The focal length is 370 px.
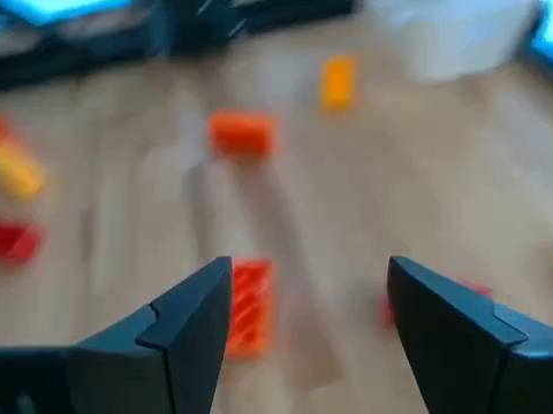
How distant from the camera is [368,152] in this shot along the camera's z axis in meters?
0.372

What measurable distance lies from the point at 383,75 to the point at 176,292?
17.00 inches

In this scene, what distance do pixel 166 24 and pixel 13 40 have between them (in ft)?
0.832

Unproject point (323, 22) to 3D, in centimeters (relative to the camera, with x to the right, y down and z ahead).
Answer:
(6.7, -26.4, 53.3)

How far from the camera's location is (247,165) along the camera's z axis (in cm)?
37.6

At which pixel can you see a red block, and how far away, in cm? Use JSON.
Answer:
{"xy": [248, 305], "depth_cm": 26.4}

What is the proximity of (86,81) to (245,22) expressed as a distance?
228 mm

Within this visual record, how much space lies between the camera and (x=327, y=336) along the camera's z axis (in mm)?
267

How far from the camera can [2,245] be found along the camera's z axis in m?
0.315

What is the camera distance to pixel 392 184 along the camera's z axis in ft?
1.132

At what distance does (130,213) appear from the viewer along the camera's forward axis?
352mm

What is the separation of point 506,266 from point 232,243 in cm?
22.0

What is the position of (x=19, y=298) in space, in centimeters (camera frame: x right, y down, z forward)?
(-21.3, 7.6, 30.8)

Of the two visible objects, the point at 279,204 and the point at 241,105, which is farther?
the point at 241,105

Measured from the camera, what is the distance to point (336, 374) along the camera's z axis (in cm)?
25.1

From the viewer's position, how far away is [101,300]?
0.300m

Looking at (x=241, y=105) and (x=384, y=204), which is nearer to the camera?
(x=384, y=204)

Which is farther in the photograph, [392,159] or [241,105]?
[241,105]
